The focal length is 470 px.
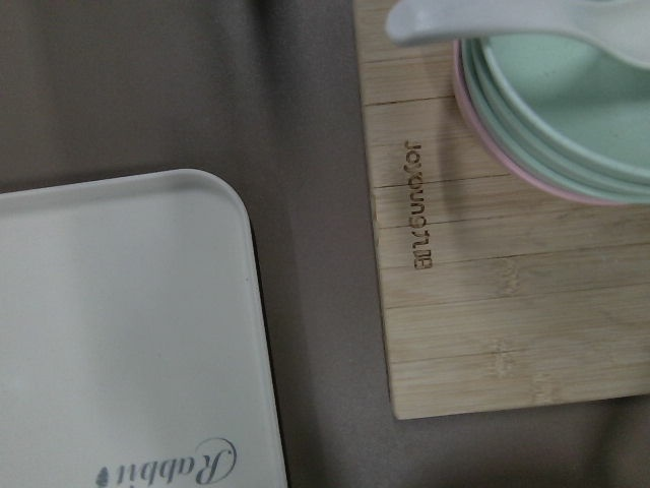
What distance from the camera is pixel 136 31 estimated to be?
0.889ft

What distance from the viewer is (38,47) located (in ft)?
0.892

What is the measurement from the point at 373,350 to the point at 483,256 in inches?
3.30

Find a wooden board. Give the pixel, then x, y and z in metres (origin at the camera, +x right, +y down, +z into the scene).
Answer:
(498,295), at (0.095, 0.029, 0.260)

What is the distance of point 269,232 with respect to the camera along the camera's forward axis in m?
0.276

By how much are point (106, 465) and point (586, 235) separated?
310 millimetres

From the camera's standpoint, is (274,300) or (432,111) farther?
(274,300)

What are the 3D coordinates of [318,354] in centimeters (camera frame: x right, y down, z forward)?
(-0.5, 6.7, 28.0)

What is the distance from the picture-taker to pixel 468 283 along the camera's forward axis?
0.259 m

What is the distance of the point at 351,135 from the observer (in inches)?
10.72

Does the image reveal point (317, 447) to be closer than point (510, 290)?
No

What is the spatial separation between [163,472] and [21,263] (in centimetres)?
15.0

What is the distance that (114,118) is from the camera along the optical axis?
27.4cm

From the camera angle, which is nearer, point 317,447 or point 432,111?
point 432,111

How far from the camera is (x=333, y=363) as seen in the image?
11.02 inches

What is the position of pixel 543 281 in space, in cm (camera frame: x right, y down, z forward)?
(12.0, 2.1, 25.9)

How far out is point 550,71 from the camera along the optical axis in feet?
0.663

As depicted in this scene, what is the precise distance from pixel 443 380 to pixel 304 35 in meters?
0.212
